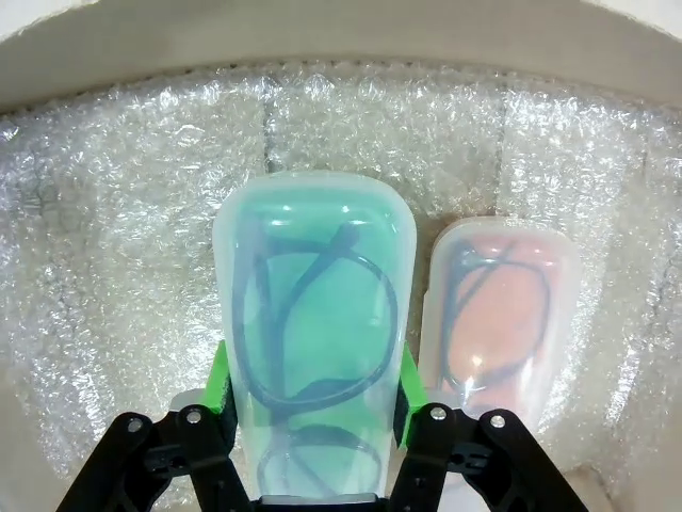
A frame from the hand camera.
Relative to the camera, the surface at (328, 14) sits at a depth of 7.7cm.
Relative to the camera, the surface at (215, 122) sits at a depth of 13.3cm.
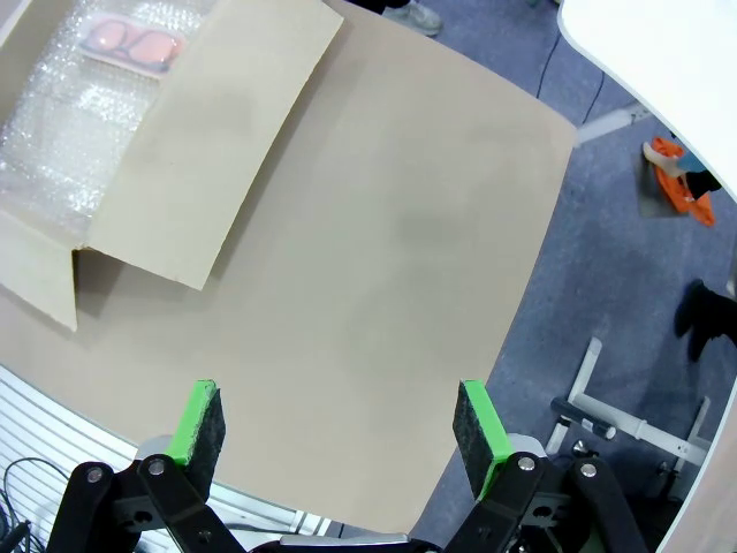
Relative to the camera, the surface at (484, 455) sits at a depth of 10.5cm.
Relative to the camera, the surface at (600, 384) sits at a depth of 158.7cm.
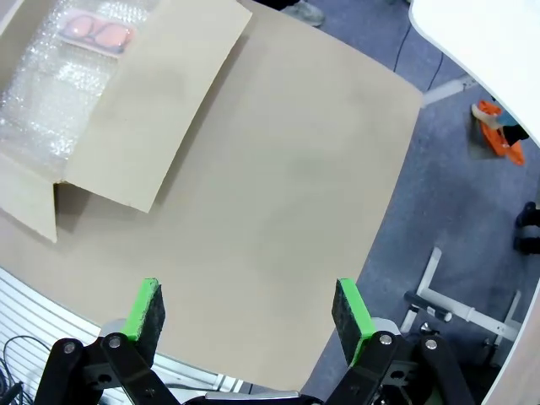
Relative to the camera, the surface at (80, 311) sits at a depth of 41.7cm.
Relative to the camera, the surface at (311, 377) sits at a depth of 149.9cm.
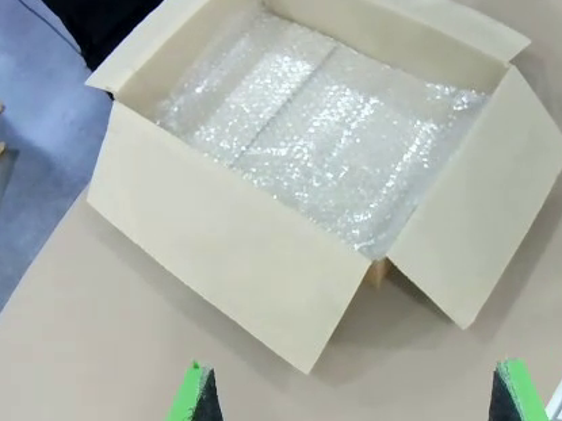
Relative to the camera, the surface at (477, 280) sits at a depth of 42.6cm.
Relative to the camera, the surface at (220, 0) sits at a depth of 58.8cm.
